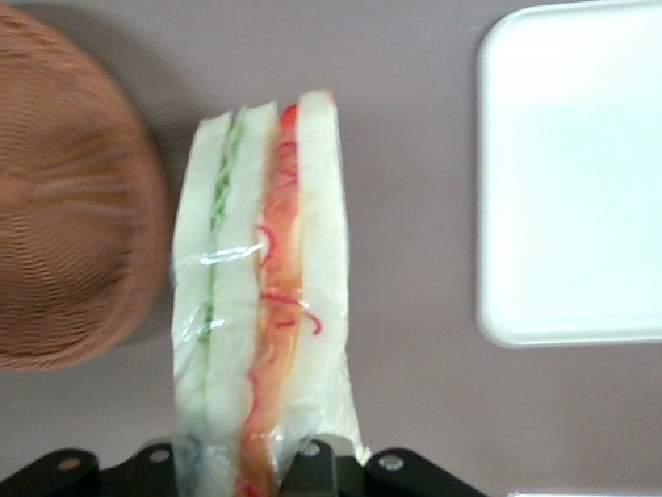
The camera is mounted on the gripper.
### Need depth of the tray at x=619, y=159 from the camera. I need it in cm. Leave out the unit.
37.9

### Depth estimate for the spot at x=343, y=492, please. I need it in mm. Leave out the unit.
108

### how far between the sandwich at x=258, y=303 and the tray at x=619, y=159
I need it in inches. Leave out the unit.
13.4

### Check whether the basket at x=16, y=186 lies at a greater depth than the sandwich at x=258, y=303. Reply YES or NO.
YES

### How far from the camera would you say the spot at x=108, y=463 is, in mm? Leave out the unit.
539

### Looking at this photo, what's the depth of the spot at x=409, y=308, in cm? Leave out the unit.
44.4

